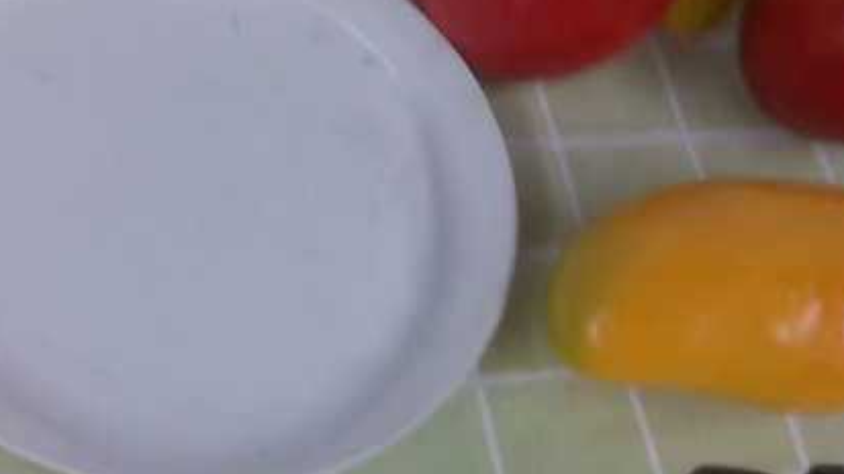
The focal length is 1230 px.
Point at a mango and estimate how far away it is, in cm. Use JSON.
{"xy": [765, 293], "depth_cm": 31.2}
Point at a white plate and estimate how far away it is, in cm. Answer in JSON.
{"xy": [166, 184], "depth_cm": 34.5}
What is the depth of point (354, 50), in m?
0.377
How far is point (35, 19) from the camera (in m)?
0.356
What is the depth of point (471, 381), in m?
0.345
